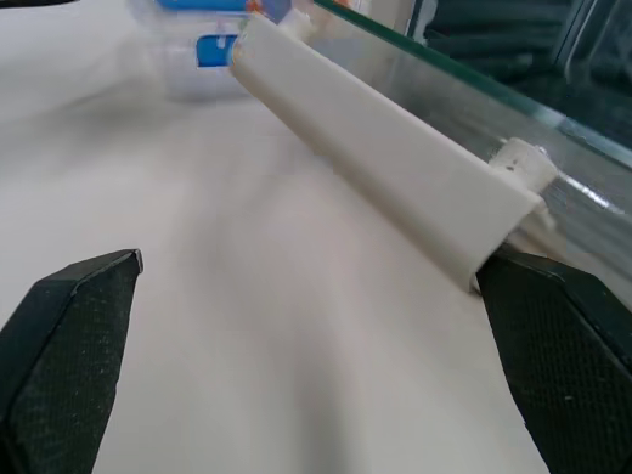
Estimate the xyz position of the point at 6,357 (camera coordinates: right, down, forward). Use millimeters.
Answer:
(-39, 15, 58)

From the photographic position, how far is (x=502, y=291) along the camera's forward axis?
0.09 metres

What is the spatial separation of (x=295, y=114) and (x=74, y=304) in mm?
74

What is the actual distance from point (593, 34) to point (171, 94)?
341 millimetres

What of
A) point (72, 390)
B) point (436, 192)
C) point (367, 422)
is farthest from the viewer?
point (367, 422)

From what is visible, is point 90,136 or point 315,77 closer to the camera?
point 315,77

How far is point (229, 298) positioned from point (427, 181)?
0.445ft

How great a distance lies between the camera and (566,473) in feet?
0.23

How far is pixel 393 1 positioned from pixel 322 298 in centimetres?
18.4

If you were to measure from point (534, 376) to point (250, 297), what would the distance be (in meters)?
0.15

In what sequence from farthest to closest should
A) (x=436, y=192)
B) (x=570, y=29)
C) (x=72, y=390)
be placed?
(x=570, y=29) > (x=436, y=192) > (x=72, y=390)

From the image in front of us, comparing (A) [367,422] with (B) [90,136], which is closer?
(A) [367,422]

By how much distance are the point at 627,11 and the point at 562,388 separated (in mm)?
418

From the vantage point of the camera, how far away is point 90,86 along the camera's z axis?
362 millimetres

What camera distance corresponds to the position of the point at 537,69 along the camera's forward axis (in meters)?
0.40

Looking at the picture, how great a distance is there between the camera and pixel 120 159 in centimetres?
29.0

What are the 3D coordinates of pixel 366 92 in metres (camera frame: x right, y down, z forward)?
(0.011, -0.033, 0.109)

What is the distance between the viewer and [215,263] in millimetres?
230

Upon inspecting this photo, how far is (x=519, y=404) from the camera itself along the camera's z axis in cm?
8.3

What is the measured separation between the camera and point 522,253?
0.09 metres

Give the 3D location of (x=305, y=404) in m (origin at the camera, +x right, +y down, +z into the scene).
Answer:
(-0.004, 0.061, 0.175)

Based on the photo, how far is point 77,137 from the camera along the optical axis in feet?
0.99
